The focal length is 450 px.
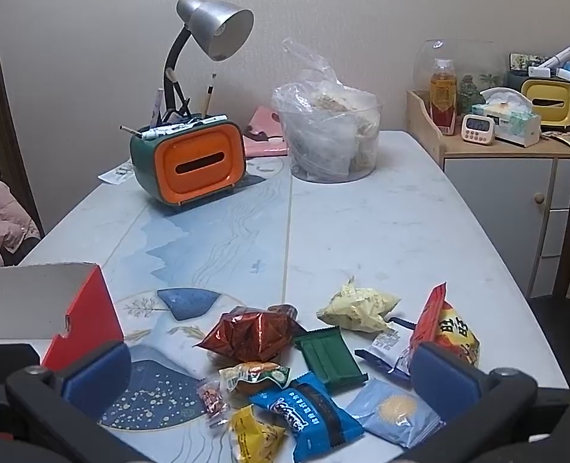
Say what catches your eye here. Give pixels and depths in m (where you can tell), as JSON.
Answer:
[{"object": "yellow packet", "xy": [256, 438], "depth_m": 0.331}, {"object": "red bag", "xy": [445, 333]}, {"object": "brown-red foil bag", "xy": [250, 334], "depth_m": 0.432}, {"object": "blue packet", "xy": [313, 417], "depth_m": 0.349}, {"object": "open red cardboard box", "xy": [85, 327], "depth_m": 0.406}, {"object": "green wrapper", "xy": [331, 360], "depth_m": 0.439}]

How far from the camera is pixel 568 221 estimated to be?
0.90 meters

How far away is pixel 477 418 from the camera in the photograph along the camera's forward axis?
70mm

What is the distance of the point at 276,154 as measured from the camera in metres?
1.05

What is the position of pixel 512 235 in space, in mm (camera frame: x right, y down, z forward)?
(551, 7, 986)

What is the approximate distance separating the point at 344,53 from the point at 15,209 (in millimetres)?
1038

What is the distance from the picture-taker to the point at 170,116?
2.769 feet

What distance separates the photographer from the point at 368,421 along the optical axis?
0.36m

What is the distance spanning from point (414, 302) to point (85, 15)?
1.19m

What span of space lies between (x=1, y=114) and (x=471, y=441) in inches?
122.99

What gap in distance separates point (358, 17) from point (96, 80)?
77.4 centimetres

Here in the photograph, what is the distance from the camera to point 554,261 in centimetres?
100.3

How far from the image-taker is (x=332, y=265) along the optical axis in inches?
24.27

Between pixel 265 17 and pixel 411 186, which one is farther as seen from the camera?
pixel 265 17

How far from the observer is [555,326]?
2.837ft

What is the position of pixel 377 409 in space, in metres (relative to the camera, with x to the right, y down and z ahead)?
(0.084, 0.158, 0.371)

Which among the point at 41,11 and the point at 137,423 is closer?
the point at 137,423

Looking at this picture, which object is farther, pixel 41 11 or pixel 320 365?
pixel 41 11
